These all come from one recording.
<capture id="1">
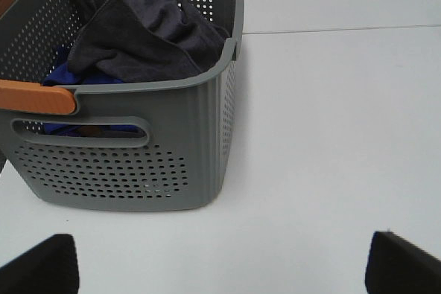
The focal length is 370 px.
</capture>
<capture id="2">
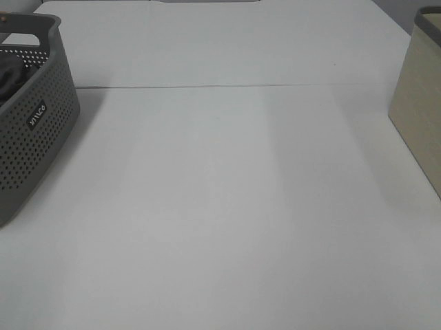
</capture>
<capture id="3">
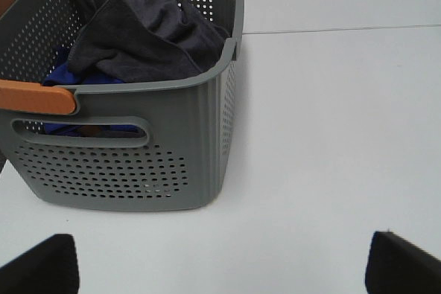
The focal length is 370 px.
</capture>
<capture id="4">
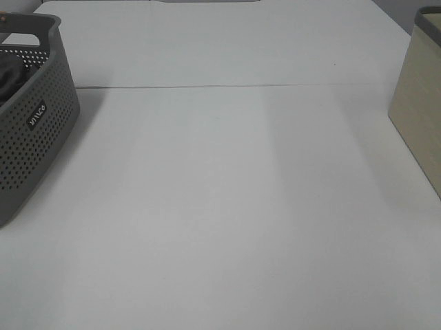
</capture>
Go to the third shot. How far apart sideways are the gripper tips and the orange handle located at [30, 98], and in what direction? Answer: Left: 147 mm.
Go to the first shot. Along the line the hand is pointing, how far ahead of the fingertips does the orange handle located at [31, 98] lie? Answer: 188 mm.
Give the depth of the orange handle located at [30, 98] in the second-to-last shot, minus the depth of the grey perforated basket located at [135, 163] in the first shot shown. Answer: -70 mm.
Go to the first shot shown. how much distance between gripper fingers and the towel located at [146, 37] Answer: 408 mm.
